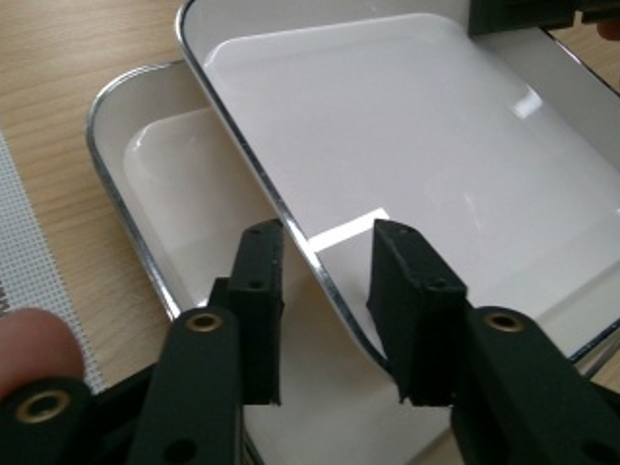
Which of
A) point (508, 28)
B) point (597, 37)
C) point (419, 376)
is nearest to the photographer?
point (419, 376)

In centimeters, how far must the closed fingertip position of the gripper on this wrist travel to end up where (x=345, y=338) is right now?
2.2

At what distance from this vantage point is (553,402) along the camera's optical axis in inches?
2.16

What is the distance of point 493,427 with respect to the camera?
6.3cm

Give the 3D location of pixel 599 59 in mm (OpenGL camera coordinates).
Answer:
(188, 113, -281)

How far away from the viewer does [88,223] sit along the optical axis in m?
0.13

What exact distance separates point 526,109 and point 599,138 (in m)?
0.03

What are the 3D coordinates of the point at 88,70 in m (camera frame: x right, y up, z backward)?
(-0.088, 0.065, -0.163)

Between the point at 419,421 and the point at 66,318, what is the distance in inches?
3.88

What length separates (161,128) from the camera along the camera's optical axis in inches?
5.77

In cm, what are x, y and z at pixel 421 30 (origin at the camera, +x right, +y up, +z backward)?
(5.1, 9.3, -19.5)

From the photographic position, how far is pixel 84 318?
11.6 cm

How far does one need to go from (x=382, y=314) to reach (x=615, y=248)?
126 mm

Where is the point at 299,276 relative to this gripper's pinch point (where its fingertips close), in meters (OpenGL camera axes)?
(-0.008, -0.005, -0.009)

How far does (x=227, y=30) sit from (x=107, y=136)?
0.242ft

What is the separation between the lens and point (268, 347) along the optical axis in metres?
0.07

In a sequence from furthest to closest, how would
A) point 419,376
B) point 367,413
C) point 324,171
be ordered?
point 324,171
point 367,413
point 419,376

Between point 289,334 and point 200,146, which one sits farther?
point 200,146

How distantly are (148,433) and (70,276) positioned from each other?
0.289ft

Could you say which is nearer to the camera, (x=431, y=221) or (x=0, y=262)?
(x=0, y=262)

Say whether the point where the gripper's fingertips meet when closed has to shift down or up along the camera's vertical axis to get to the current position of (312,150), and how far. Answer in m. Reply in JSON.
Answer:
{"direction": "up", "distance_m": 0.037}

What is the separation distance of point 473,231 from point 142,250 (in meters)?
0.11

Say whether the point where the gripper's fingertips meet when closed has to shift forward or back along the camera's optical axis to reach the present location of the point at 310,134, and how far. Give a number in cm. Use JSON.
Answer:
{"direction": "forward", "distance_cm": 4.0}

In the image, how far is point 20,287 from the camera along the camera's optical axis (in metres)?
0.12

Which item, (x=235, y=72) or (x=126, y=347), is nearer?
(x=126, y=347)

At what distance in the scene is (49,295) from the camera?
0.12 meters

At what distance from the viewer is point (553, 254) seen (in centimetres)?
15.3
